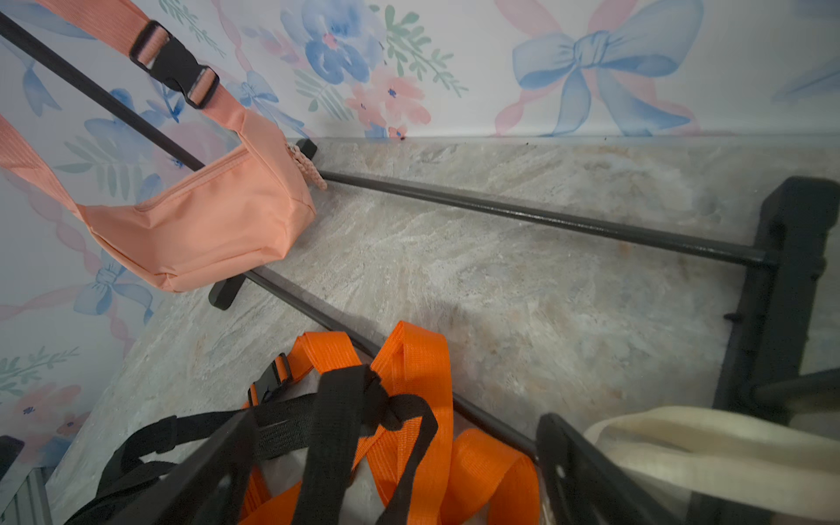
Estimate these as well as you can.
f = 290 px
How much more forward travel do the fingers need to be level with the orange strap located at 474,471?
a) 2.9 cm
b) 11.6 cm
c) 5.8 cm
c) 5.8 cm
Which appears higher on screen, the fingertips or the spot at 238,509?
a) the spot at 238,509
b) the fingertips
b) the fingertips
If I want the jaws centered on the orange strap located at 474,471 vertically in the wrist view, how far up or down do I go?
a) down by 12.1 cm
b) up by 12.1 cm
a) down by 12.1 cm
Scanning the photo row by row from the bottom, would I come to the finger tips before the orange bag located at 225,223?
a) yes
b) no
a) yes
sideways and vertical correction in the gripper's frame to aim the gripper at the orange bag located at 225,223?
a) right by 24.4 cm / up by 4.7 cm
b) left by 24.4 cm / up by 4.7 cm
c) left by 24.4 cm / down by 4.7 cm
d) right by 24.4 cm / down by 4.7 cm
c) left by 24.4 cm / down by 4.7 cm
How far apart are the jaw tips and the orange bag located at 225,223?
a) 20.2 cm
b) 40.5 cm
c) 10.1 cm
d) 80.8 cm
b) 40.5 cm
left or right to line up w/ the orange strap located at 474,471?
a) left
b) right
b) right
